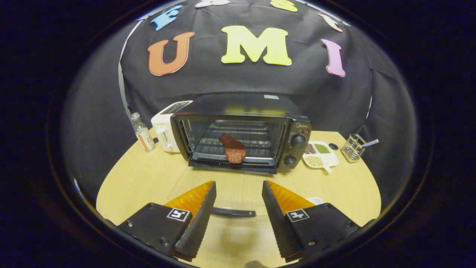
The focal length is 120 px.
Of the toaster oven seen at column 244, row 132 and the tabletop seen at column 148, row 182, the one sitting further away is the toaster oven.
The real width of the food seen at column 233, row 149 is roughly 5.9 cm.
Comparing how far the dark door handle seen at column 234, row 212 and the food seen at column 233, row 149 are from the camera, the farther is the food.
